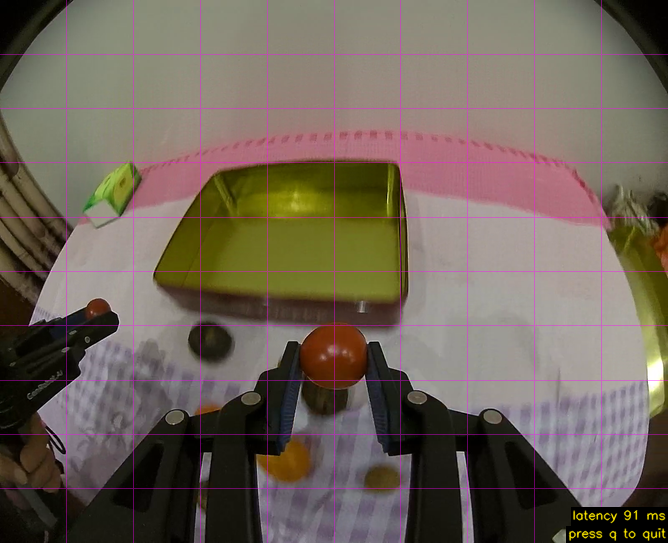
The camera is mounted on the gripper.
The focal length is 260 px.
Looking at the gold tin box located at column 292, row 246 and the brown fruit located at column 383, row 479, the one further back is the gold tin box.
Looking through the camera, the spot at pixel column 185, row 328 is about 9 inches away.
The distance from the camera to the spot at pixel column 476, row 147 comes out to 13 inches.
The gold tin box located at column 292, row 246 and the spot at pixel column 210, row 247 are 4 inches apart.
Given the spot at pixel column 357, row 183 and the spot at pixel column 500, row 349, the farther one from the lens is the spot at pixel column 357, row 183.
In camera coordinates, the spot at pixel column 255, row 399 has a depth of 3 inches.
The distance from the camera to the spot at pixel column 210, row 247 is 12 inches.
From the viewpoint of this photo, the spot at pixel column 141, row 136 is 16 inches away.
